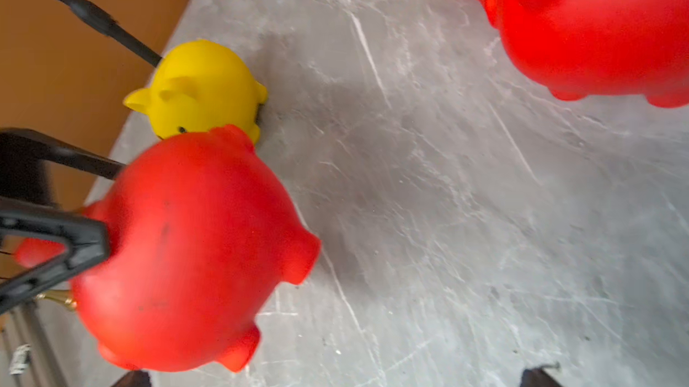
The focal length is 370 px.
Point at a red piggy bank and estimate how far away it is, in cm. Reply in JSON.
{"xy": [208, 236], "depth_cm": 16.2}
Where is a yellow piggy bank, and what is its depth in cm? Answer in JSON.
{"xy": [204, 91], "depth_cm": 34.8}
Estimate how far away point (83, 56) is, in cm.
59.0
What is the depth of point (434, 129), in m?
0.281
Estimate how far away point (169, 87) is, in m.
0.332
